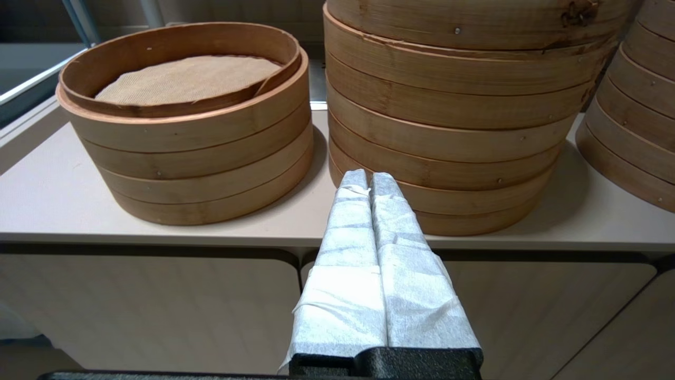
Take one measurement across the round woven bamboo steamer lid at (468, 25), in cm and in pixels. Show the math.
Physical size ≈ 21.0 cm
Edge pixels: (348, 25), (622, 25)
Apparent size = 622 - 348 = 274 px
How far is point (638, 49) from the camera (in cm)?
38.2
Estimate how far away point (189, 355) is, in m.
0.604
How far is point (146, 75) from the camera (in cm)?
47.1
